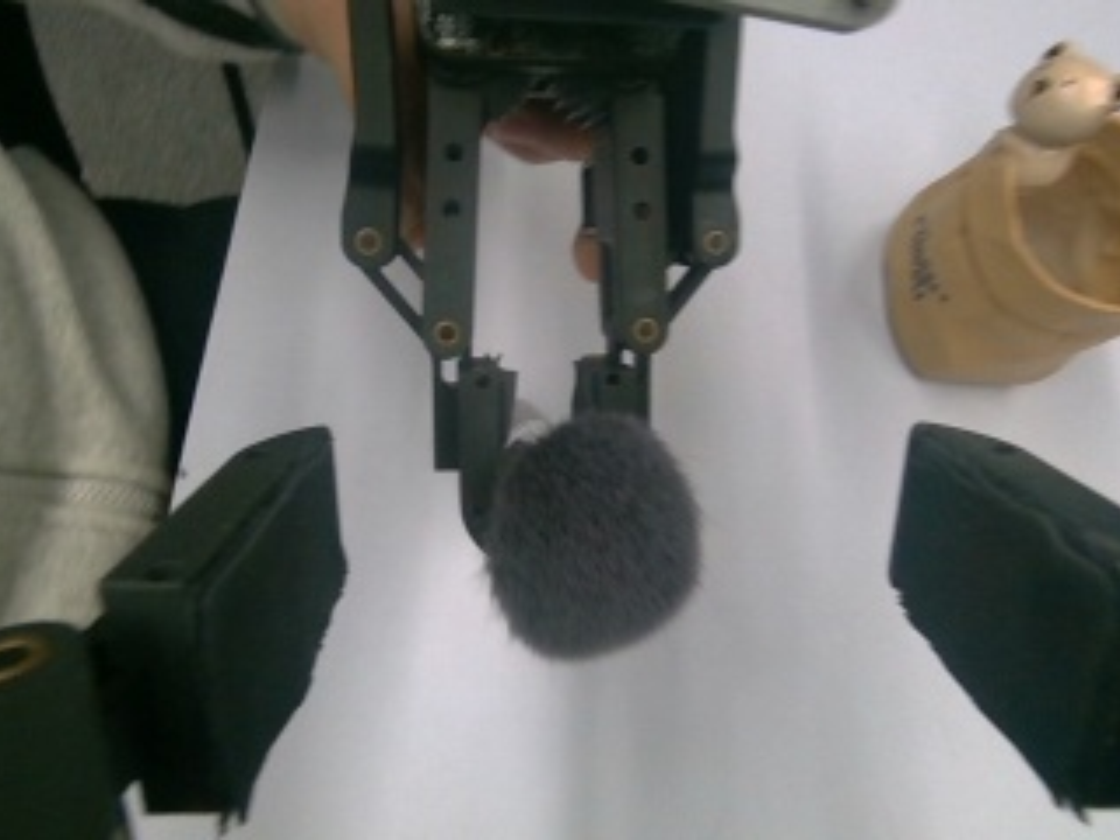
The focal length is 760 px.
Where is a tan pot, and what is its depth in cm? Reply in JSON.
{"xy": [1037, 271], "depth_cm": 23.2}
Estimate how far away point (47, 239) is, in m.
0.308
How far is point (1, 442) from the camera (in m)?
0.285
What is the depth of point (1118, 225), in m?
0.269
